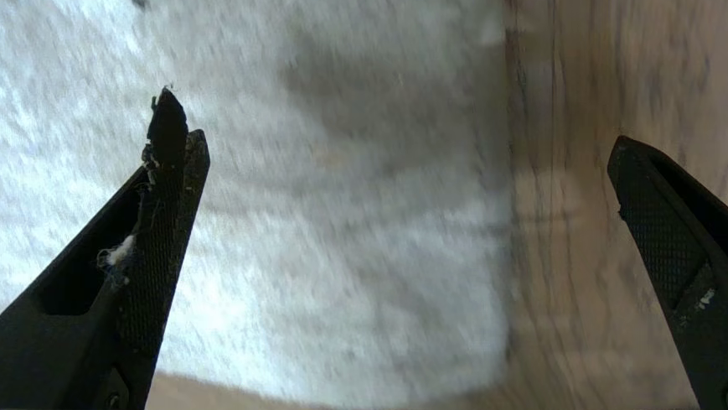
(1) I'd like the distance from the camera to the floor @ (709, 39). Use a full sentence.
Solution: The z-distance from the camera to the floor @ (709, 39) is 135 mm.
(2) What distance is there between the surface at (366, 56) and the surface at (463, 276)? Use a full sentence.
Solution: The real-world distance between the surface at (366, 56) and the surface at (463, 276) is approximately 126 mm.
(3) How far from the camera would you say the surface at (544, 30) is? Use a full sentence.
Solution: The distance from the camera to the surface at (544, 30) is 139 mm.
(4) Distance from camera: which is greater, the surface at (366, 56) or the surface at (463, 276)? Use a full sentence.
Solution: Between the surface at (366, 56) and the surface at (463, 276), the object deeper in the scene is the surface at (463, 276).
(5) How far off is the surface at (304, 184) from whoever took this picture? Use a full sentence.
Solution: Relative to the camera, the surface at (304, 184) sits at a depth of 204 mm.
